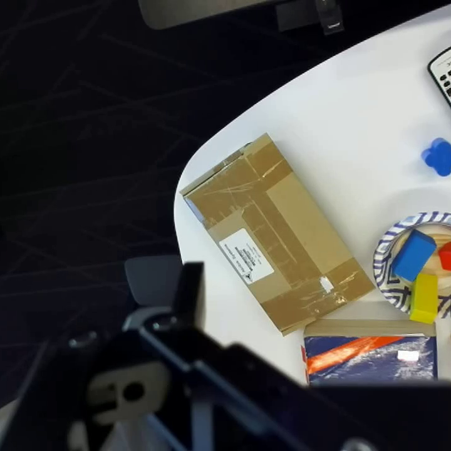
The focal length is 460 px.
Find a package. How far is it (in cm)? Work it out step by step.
Position in the image: (281, 234)
Edge pixels: (222, 161), (329, 312)
Span in the image = sqrt((329 - 222)^2 + (312 - 161)^2) = 185 px
Physical span: about 25.7 cm
Distance from the camera = focal length * physical span / span in the image = 460 * 25.7 / 185 = 63.9 cm
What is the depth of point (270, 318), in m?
0.685
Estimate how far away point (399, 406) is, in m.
0.090
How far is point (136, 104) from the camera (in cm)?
152.1
